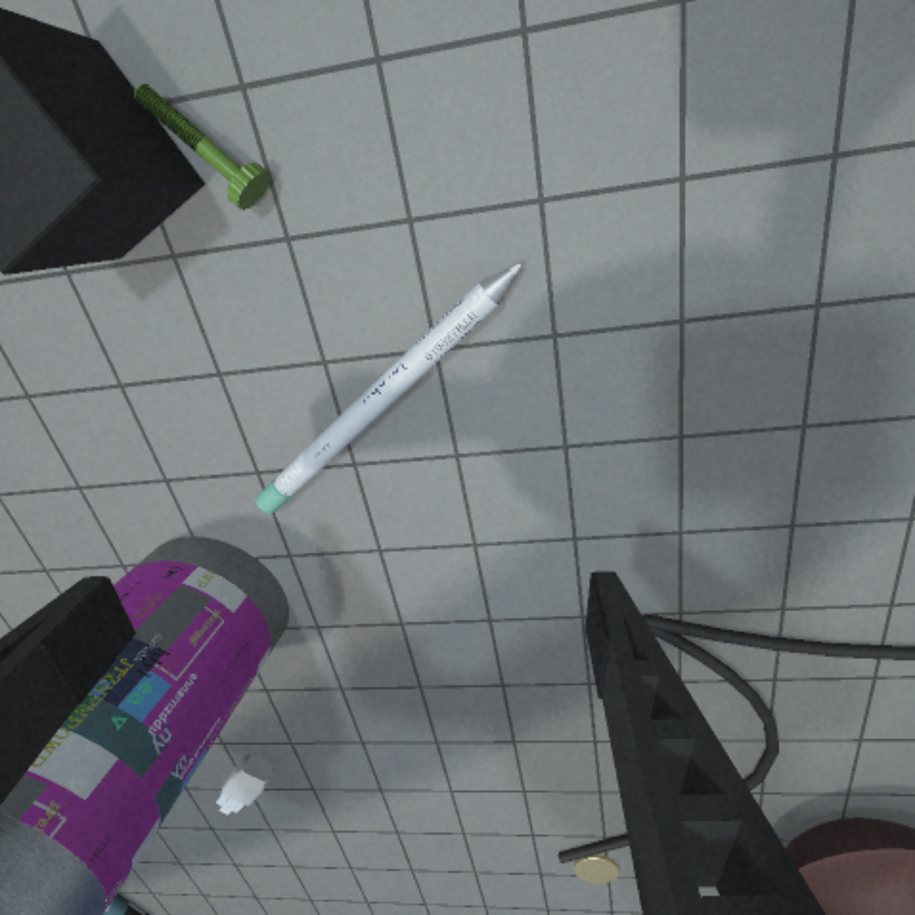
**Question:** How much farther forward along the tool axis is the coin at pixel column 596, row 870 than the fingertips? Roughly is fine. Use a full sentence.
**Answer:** Measured along the approach axis, the fingertips are short of the coin at pixel column 596, row 870 by 2 in.

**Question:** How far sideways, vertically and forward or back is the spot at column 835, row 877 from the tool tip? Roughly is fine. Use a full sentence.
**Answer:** The TCP reaches the spot at column 835, row 877 after a tool-frame translation of 7 in right, 8 in down and 1 in forward.

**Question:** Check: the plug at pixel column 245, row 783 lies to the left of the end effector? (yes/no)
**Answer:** Yes

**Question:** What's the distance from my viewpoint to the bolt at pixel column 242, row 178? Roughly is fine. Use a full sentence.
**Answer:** The distance from the camera to the bolt at pixel column 242, row 178 is 5 in.

